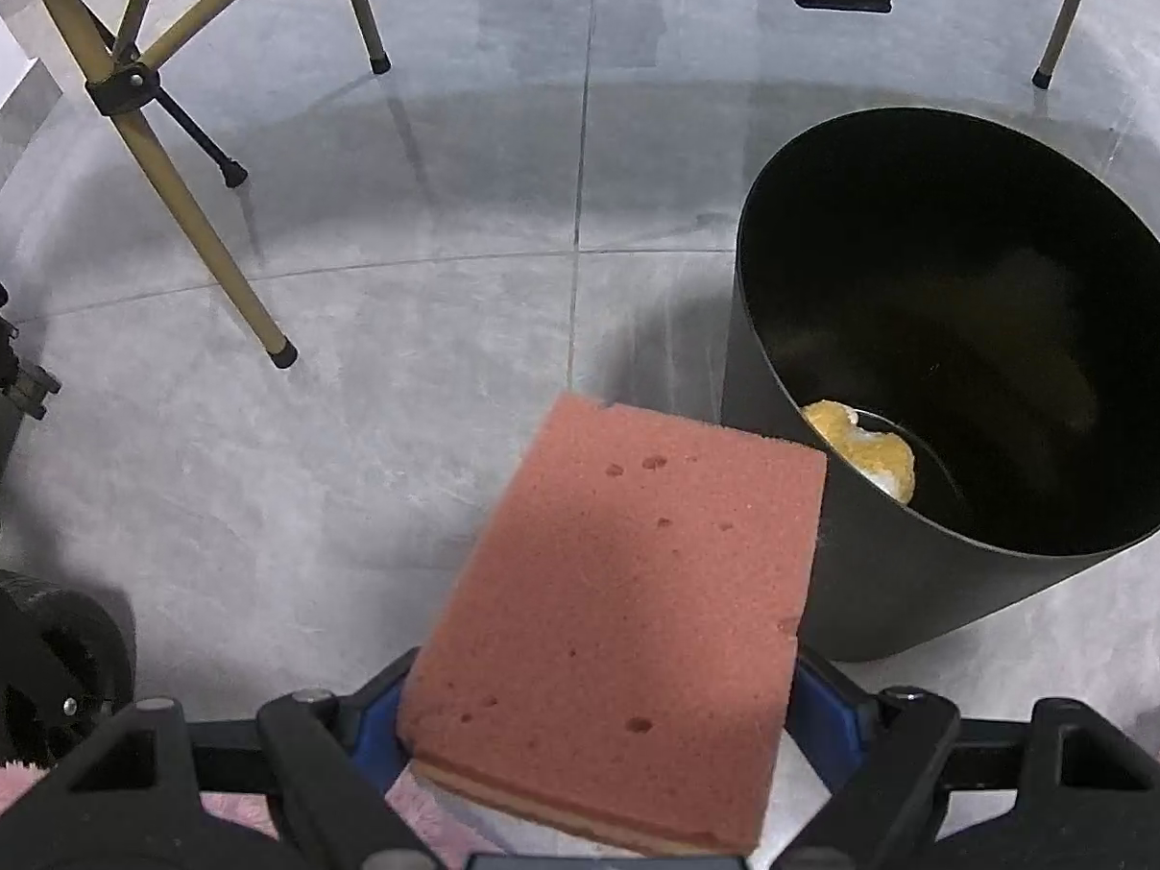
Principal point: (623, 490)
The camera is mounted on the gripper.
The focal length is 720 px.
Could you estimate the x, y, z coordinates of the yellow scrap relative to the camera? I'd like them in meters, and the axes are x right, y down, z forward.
(0.161, -0.027, 0.439)

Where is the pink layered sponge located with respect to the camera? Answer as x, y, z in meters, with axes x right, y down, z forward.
(0.002, 0.024, 0.134)

